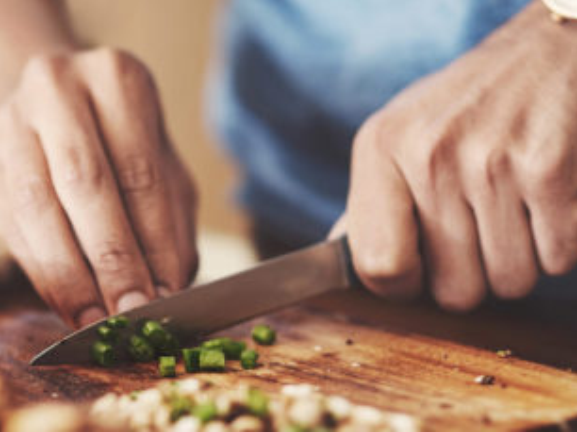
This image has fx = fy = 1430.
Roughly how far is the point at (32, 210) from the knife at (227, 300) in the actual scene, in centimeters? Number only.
8.1
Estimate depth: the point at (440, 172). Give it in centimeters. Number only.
51.4
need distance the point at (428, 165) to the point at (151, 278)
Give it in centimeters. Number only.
11.5
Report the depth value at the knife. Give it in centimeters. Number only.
53.0
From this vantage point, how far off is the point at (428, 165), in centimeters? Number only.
51.2
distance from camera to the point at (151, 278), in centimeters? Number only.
55.3
